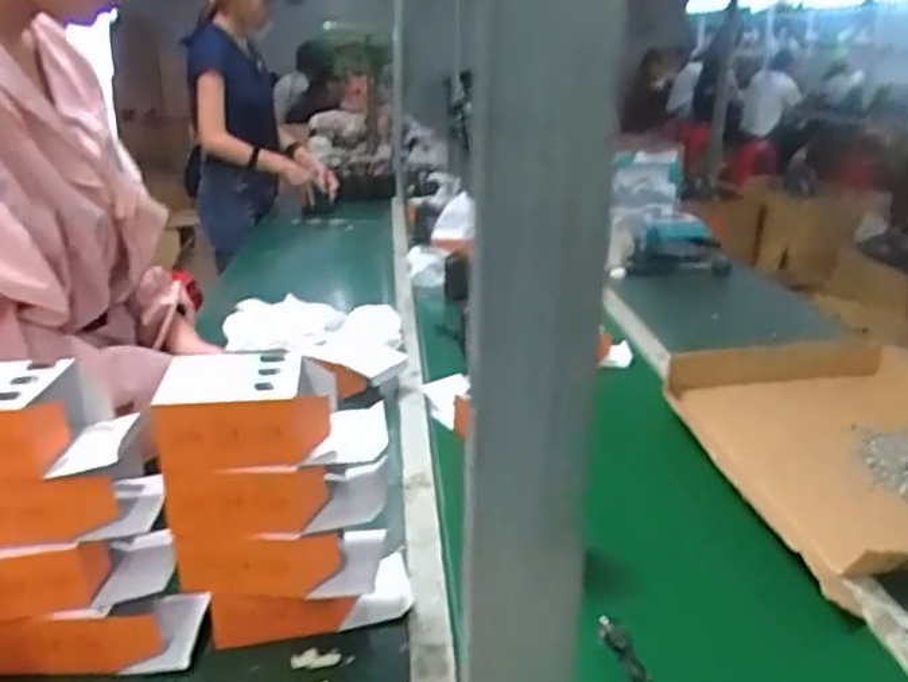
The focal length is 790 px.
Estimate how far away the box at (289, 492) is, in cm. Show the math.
Endpoints: (165, 509), (387, 492)
Real span ≈ 19.7 cm
Span in the image = sqrt((387 - 165)^2 + (509 - 492)^2) = 223 px
Depth = focal length * real span / span in the image = 790 * 19.7 / 223 = 69.8 cm
